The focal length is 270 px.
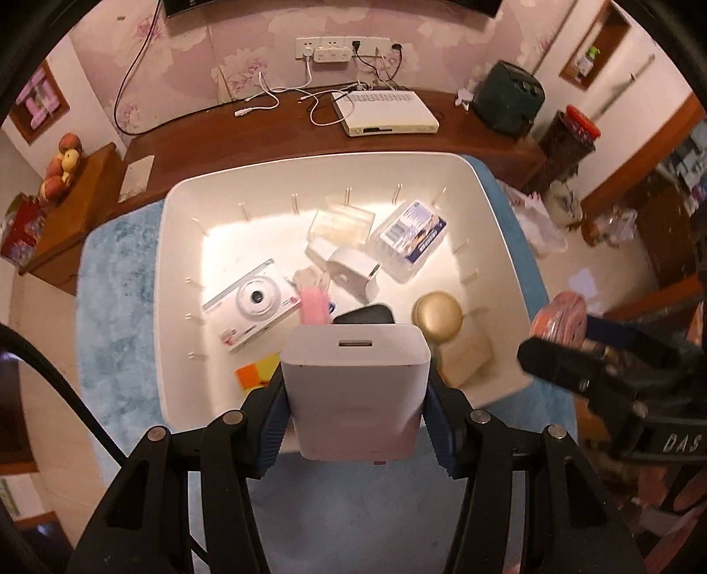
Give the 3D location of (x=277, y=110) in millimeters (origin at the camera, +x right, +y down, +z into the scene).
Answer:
(-260, -623, 738)

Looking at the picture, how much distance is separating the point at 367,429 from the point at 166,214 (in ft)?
0.774

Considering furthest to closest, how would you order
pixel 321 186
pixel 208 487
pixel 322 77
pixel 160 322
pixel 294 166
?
pixel 322 77
pixel 321 186
pixel 294 166
pixel 160 322
pixel 208 487

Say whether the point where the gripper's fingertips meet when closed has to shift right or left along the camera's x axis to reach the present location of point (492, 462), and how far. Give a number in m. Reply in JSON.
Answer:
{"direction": "right", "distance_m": 0.038}

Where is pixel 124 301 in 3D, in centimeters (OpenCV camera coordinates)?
(-28.0, 0.9, 24.4)

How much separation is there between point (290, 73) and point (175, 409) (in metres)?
1.036

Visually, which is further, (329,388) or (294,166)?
(294,166)

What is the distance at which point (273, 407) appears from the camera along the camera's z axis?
0.083 meters

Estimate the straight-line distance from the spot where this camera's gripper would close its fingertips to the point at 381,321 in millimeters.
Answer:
126

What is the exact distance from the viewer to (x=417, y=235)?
0.270m

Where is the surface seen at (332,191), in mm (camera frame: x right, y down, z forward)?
(-24, -111, 278)

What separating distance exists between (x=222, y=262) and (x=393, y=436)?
25.4cm

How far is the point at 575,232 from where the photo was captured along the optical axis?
1243 mm

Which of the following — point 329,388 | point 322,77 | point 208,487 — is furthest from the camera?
point 322,77

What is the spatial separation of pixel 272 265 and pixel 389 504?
28.2 cm

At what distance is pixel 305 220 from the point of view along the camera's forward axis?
296mm

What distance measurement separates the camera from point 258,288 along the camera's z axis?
25.3cm

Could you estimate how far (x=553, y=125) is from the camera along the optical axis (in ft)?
2.616

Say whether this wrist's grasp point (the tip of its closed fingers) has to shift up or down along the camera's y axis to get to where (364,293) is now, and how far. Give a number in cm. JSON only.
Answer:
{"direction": "up", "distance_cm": 3.6}

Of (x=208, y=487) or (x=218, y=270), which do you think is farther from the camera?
(x=218, y=270)

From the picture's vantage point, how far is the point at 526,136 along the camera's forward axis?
0.898 meters

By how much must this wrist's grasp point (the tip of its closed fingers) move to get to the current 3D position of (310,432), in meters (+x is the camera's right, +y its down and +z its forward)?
(-0.017, 0.020, -0.033)

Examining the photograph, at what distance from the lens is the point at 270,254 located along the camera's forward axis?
0.922 feet

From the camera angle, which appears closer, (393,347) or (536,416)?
(393,347)

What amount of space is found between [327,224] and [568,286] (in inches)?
56.17

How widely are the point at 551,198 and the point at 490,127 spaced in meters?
0.566

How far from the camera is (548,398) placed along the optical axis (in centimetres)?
27.1
